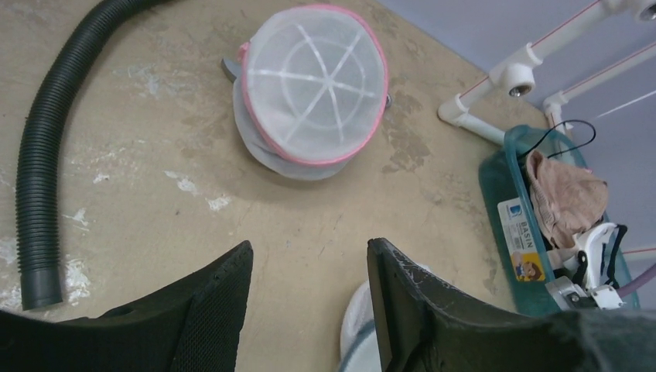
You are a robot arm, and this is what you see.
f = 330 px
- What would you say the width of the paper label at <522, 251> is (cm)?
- Close to 4.2 centimeters.
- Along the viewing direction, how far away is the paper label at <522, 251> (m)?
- It's roughly 0.502 meters from the lens.
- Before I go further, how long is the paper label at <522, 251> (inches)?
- I'd say 4.9 inches.
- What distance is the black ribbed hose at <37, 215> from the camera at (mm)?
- That's 257 millimeters.
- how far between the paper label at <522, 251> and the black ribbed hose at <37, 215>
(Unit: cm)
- I get 57.9 centimeters.
